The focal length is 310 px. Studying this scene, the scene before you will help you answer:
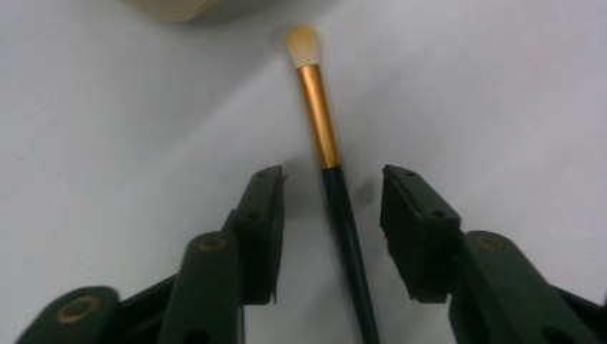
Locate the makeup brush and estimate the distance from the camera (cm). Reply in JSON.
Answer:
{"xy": [325, 144], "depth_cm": 10.8}

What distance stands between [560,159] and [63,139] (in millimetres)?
186

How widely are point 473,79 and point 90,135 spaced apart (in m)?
0.139

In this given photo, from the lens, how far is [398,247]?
85 mm

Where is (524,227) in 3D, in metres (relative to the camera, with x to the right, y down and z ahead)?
(0.090, 0.023, 0.124)

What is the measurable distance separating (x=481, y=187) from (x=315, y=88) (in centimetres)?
7.5

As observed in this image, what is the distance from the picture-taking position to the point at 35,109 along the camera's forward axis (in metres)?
0.104

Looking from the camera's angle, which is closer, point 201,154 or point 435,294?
point 435,294

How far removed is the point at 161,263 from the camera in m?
0.113

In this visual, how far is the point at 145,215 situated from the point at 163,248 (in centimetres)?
1.4

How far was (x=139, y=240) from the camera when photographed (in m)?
0.112

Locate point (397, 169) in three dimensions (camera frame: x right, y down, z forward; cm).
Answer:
(2.8, 0.0, 9.2)

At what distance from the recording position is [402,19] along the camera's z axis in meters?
0.110

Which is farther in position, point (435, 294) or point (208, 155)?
point (208, 155)

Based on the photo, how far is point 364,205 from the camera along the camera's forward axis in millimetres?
117

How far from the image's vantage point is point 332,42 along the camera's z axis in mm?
109

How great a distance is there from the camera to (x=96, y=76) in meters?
0.104

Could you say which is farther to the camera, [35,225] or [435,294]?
[35,225]
